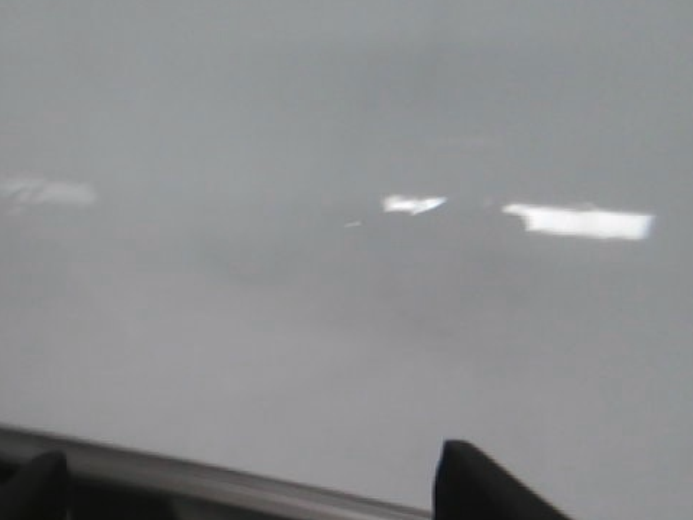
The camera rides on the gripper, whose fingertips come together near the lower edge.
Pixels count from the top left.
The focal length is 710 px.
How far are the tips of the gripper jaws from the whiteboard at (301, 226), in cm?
20.8
